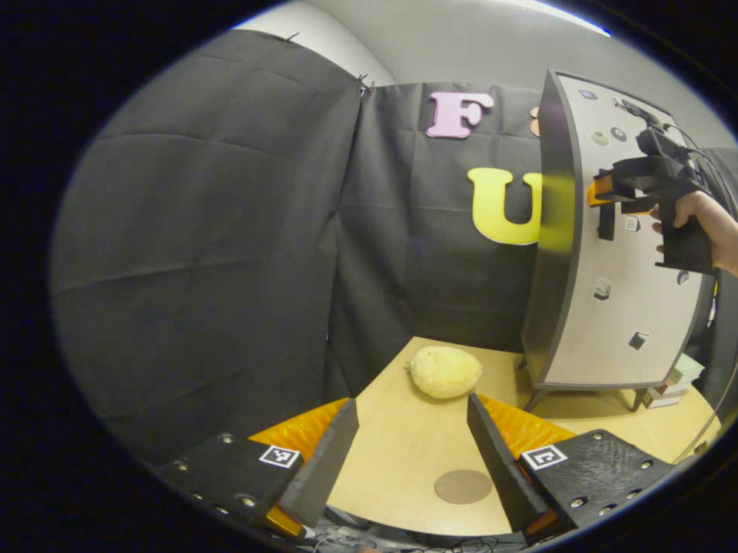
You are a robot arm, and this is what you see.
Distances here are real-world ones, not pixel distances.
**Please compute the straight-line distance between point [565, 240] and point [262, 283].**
Best guess: 82.7 centimetres.

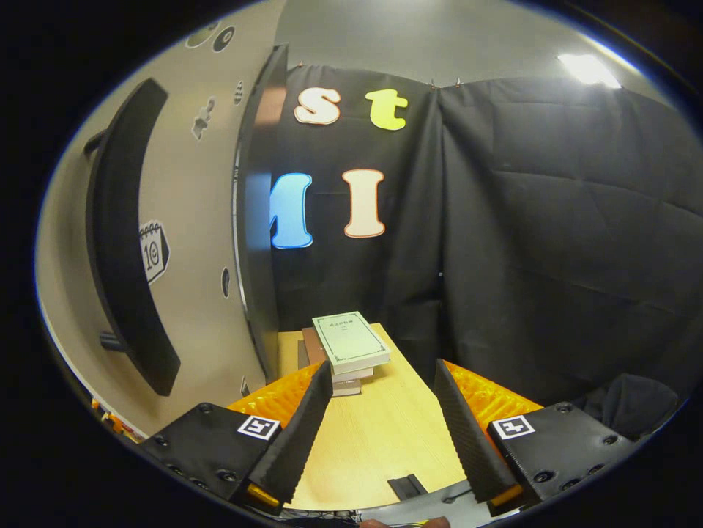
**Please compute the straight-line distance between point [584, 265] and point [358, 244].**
Best guess: 77.0 centimetres.

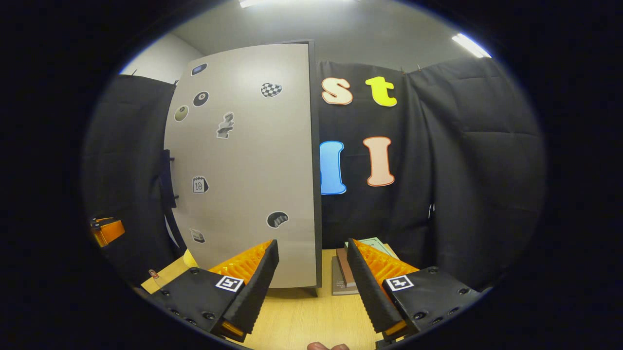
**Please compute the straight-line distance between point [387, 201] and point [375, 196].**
Best guess: 8.0 centimetres.

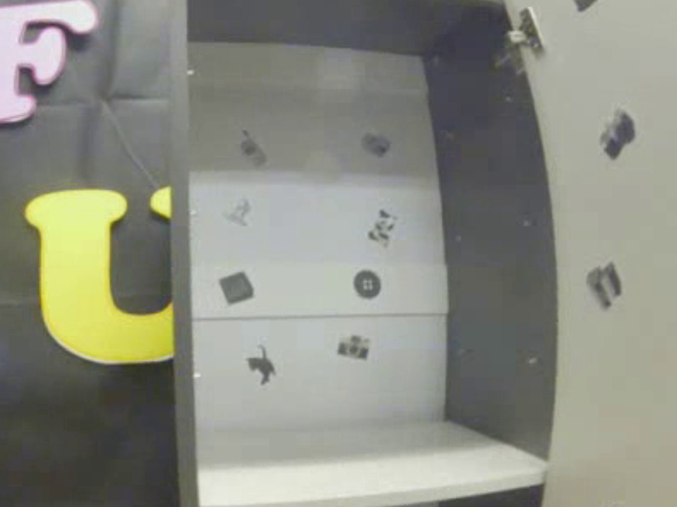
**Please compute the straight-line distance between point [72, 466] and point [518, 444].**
Best guess: 64.3 centimetres.

